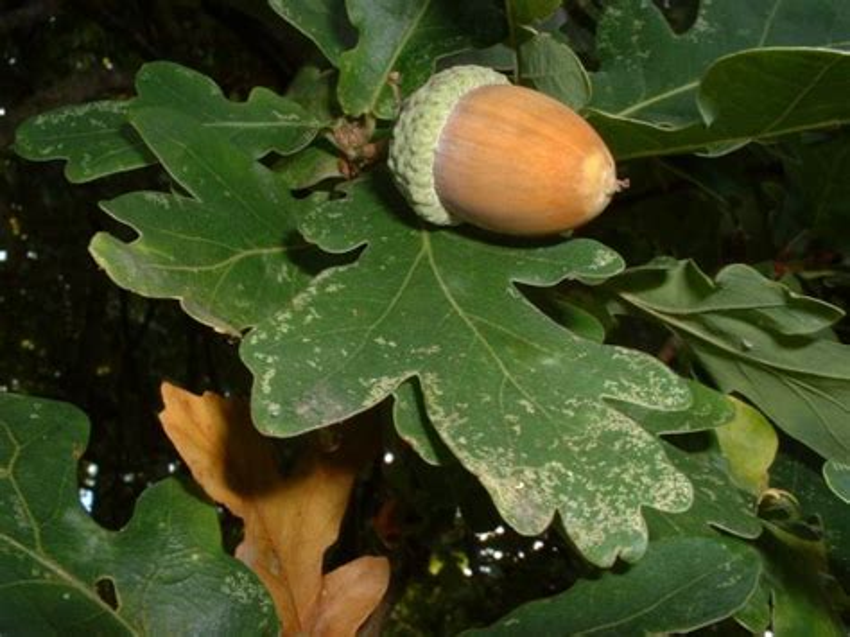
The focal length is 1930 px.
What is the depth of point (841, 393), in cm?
28.6
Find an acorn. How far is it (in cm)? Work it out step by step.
Location: (499, 157)
Edge pixels: (395, 128), (619, 189)
Size in pixels = sqrt((619 - 395)**2 + (189 - 128)**2) = 232 px
Actual size ~ 3.1 cm
Distance = focal length * actual size / size in pixels = 1930 * 3.1 / 232 = 25.8 cm
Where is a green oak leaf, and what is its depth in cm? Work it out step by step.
Location: (474, 368)
Edge pixels: (302, 228), (689, 494)
Size in pixels = sqrt((689 - 302)**2 + (494 - 228)**2) = 470 px
Actual size ~ 6.1 cm
Distance = focal length * actual size / size in pixels = 1930 * 6.1 / 470 = 25.0 cm
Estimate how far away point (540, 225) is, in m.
0.255
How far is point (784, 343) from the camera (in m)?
0.285
